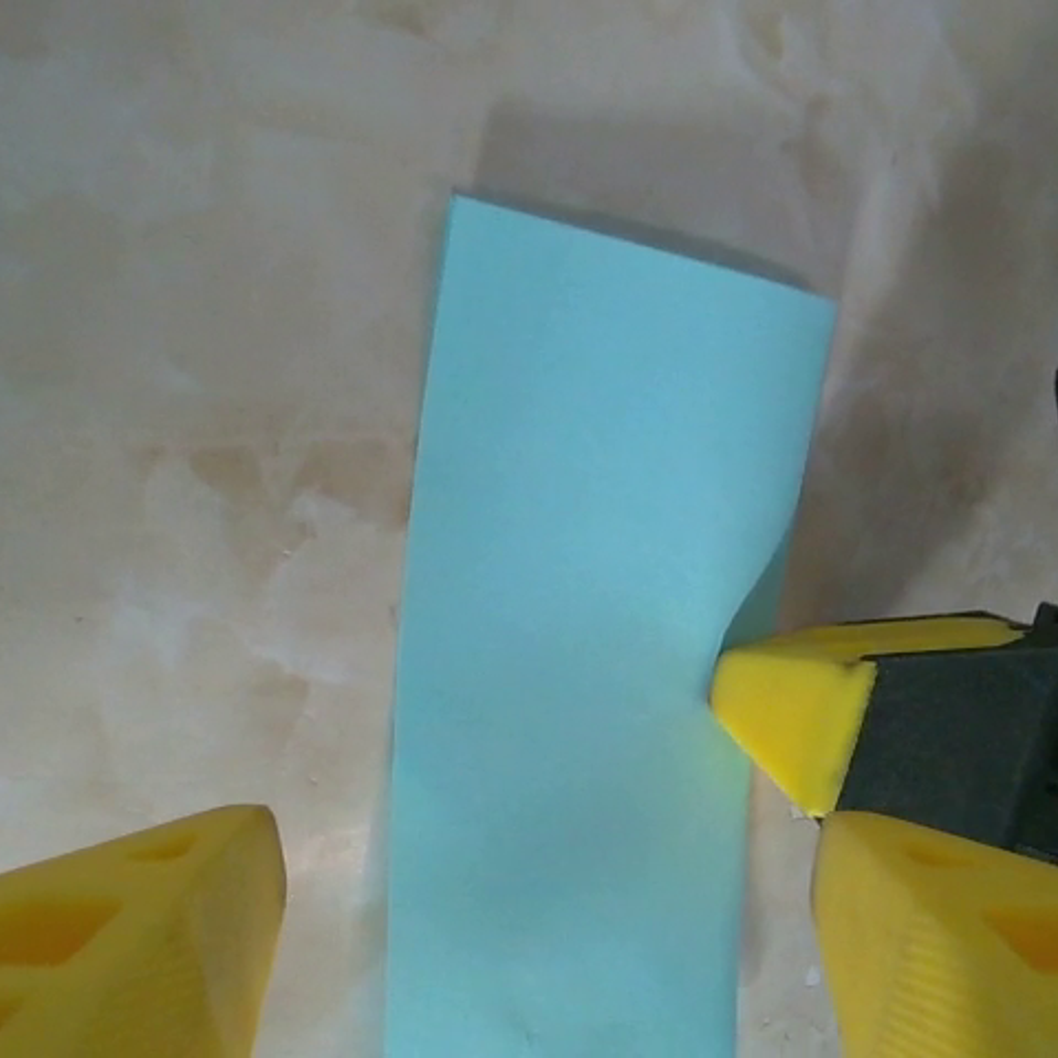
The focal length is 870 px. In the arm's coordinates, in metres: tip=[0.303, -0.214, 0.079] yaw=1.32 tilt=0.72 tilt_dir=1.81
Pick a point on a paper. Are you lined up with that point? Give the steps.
Paper: pixel (589, 664)
Where the gripper would land if lowered straight down: (312, 698)
Error right in the picture ≈ 0.058 m
Error up in the picture ≈ -0.004 m
Picture right, in the arm's axes = (cos(yaw), sin(yaw)) = (cos(1.32), sin(1.32)) = (0.248, 0.969)
Picture up, in the arm's axes = (-sin(yaw), cos(yaw)) = (-0.969, 0.248)
Move = error right * picture right + error up * picture up = 0.058 * (0.248, 0.969) + (-0.004) * (-0.969, 0.248) = (0.018, 0.055) m
Target = tip + move = (0.303, -0.214) + (0.018, 0.055) = (0.321, -0.159) m
Length of the move = sqrt(0.018^2 + 0.055^2) = 0.058 m
Lined up (within 0.02 m)? 0.058 >= 0.02, so no
